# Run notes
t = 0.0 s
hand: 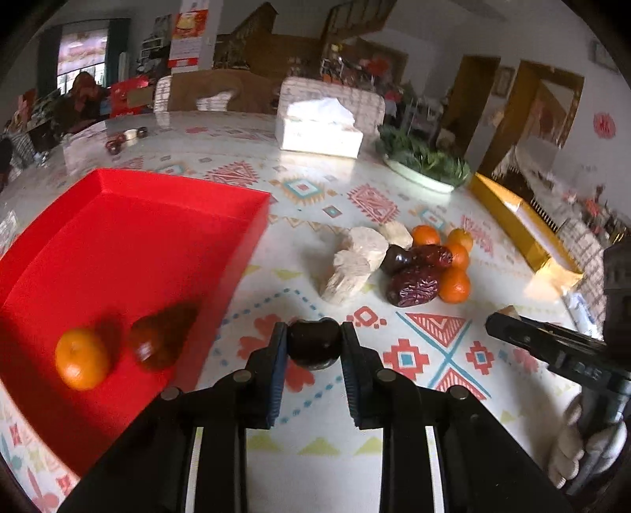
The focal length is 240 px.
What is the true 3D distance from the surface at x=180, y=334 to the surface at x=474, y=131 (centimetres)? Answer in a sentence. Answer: distance from the surface at x=180, y=334 to the surface at x=474, y=131 is roughly 353.2 centimetres
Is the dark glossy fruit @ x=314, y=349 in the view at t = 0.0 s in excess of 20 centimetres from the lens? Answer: No
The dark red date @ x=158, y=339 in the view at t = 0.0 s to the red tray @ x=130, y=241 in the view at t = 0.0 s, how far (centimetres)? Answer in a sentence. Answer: The dark red date @ x=158, y=339 in the view at t = 0.0 s and the red tray @ x=130, y=241 in the view at t = 0.0 s are 12.4 centimetres apart.
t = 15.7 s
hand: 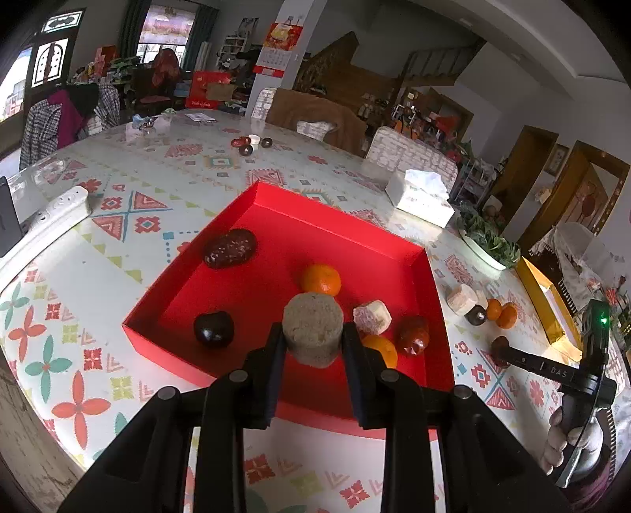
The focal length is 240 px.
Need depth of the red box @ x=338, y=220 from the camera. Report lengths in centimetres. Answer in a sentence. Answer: The red box @ x=338, y=220 has a depth from the camera of 29.7 centimetres.
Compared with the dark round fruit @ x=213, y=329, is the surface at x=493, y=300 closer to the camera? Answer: No
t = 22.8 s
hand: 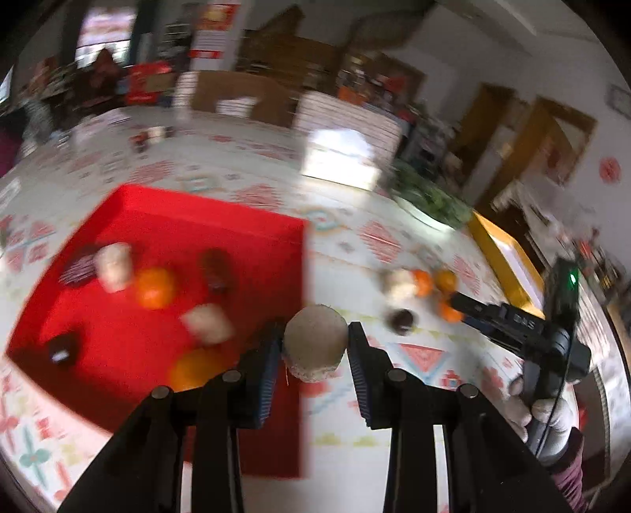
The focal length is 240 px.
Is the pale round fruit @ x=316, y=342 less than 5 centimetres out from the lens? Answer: No
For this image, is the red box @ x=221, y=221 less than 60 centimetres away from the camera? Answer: Yes
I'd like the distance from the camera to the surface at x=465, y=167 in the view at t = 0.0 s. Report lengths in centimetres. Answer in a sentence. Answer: From the look of it, the surface at x=465, y=167 in the view at t = 0.0 s is 39.3 centimetres from the camera.
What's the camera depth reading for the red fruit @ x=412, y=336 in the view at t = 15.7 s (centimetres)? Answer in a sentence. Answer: The distance from the camera to the red fruit @ x=412, y=336 in the view at t = 15.7 s is 19.1 centimetres.
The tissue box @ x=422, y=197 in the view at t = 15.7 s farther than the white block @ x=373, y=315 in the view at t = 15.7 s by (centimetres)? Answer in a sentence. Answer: The tissue box @ x=422, y=197 in the view at t = 15.7 s sits deeper in the scene than the white block @ x=373, y=315 in the view at t = 15.7 s, by 25.4 centimetres.
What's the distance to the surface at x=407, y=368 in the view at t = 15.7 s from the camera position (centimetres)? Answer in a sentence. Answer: The depth of the surface at x=407, y=368 in the view at t = 15.7 s is 19.1 centimetres.
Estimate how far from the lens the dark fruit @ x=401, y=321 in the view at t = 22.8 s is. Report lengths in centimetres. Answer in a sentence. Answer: From the lens, the dark fruit @ x=401, y=321 in the view at t = 22.8 s is about 22.3 centimetres away.
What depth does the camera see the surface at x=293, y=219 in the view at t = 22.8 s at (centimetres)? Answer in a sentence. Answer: The surface at x=293, y=219 in the view at t = 22.8 s is at a depth of 25.2 centimetres.
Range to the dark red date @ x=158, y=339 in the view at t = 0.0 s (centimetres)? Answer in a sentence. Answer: Looking through the camera, the dark red date @ x=158, y=339 in the view at t = 0.0 s is about 9.9 centimetres away.
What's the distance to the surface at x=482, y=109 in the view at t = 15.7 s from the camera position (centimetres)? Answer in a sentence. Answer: The distance from the camera to the surface at x=482, y=109 in the view at t = 15.7 s is 307.8 centimetres.
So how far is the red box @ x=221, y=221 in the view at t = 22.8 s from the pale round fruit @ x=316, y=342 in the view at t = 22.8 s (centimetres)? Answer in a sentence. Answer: Going straight from the red box @ x=221, y=221 in the view at t = 22.8 s to the pale round fruit @ x=316, y=342 in the view at t = 22.8 s covers 19.1 centimetres.
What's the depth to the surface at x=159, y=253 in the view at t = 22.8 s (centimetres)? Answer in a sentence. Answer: Measured from the camera, the surface at x=159, y=253 in the view at t = 22.8 s is 20.4 centimetres away.
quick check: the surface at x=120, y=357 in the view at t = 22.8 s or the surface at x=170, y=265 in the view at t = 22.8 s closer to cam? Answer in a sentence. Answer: Between the surface at x=120, y=357 in the view at t = 22.8 s and the surface at x=170, y=265 in the view at t = 22.8 s, the one closer to the camera is the surface at x=120, y=357 in the view at t = 22.8 s.
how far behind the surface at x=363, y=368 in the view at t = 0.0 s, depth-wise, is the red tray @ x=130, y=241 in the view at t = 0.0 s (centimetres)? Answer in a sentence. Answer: The red tray @ x=130, y=241 in the view at t = 0.0 s sits deeper in the scene than the surface at x=363, y=368 in the view at t = 0.0 s, by 8.5 centimetres.
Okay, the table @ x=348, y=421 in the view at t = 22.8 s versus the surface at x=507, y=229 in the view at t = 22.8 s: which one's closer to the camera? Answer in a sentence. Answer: Between the table @ x=348, y=421 in the view at t = 22.8 s and the surface at x=507, y=229 in the view at t = 22.8 s, the one that comes first in depth is the table @ x=348, y=421 in the view at t = 22.8 s.
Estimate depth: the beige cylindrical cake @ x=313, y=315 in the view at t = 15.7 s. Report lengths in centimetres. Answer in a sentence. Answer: Seen from the camera, the beige cylindrical cake @ x=313, y=315 in the view at t = 15.7 s lies at a depth of 11.4 centimetres.
